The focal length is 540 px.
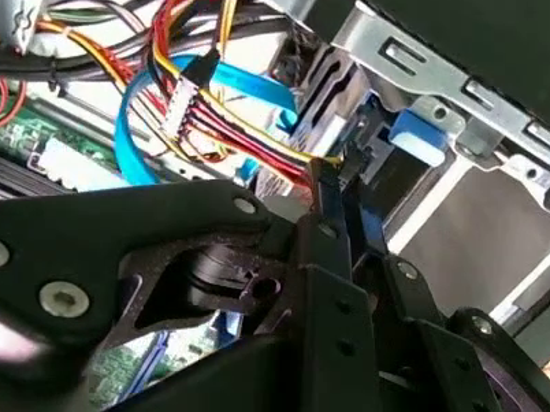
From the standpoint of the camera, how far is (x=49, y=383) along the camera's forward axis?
7.0 cm

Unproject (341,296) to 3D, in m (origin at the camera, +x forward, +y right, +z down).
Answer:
(0.096, 0.012, 0.016)

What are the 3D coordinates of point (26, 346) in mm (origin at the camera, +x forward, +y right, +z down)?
(67, -31, 17)

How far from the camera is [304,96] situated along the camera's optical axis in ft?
0.806

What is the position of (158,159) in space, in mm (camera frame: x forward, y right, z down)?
(327, -69, -27)

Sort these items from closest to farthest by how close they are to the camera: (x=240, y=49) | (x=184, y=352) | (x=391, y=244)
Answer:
(x=391, y=244)
(x=240, y=49)
(x=184, y=352)

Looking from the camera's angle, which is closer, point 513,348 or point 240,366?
point 240,366

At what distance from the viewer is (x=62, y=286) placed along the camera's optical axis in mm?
74

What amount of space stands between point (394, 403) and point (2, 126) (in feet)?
0.961

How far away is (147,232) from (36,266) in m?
0.021

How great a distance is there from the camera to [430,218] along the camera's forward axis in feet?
0.979

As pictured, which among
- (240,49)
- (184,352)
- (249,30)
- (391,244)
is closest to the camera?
(391,244)

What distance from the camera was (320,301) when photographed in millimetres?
92

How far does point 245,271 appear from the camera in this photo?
114mm

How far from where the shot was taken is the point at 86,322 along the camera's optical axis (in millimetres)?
70

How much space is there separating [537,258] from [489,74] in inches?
2.76

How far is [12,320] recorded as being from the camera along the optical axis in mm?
66

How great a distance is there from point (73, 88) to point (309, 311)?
0.266 meters

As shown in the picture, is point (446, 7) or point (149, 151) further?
point (149, 151)

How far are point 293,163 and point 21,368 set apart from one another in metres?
0.111

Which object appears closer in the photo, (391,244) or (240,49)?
(391,244)

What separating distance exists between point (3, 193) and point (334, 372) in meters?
0.301

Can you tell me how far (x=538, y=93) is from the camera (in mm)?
137
